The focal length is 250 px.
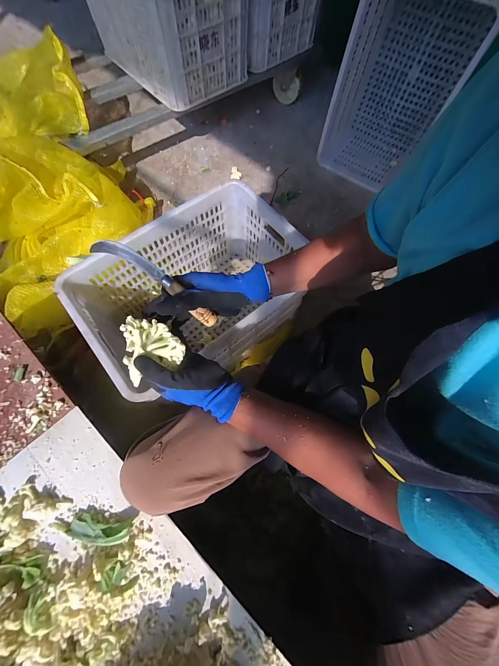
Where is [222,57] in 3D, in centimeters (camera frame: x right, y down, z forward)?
(-8.8, -89.7, 80.4)

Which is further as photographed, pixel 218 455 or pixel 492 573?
pixel 218 455

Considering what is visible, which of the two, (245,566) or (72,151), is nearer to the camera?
(245,566)

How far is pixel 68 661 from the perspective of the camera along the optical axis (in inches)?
11.32

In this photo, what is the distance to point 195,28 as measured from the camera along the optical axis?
71.0cm

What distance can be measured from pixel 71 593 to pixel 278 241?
2.451 feet

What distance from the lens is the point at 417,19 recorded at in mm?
787

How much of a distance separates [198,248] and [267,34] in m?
0.770

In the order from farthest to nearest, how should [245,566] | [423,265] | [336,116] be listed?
[336,116] > [245,566] > [423,265]

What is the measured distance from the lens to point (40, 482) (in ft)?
1.166

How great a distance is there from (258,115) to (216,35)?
0.473 meters

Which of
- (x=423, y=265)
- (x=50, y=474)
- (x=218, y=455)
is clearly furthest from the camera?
(x=50, y=474)

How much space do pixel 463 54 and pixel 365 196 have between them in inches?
17.60

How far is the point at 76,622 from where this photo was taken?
301 millimetres

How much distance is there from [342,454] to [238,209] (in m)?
0.694

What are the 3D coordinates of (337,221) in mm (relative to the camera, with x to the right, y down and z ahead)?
(353, -445, 990)

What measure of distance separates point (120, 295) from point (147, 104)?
1.092 metres

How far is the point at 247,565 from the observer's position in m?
0.567

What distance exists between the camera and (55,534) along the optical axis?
13.30 inches

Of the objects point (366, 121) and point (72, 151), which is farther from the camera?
point (366, 121)

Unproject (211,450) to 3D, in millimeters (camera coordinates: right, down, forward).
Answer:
(-49, 151, 316)

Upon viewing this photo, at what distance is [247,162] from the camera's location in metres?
1.089

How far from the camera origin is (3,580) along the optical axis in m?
0.317
